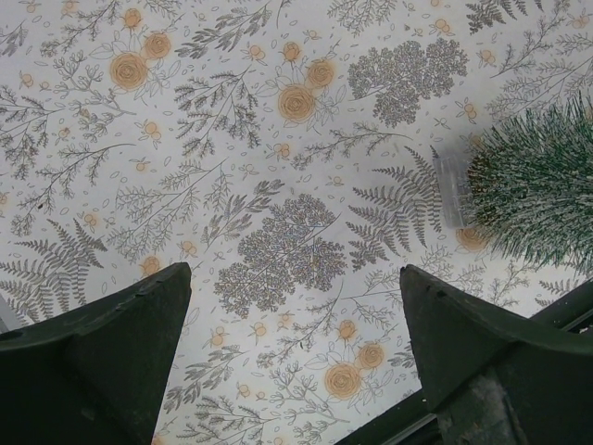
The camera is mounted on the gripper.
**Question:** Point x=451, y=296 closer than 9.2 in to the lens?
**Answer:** yes

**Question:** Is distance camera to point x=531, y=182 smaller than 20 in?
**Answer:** yes

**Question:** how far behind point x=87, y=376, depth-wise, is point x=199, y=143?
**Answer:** 12.1 in.

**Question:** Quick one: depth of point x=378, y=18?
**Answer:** 15.2 in or so.

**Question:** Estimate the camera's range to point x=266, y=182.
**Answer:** Somewhere near 15.2 in.

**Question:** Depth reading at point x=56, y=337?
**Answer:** Roughly 2.8 in from the viewpoint.

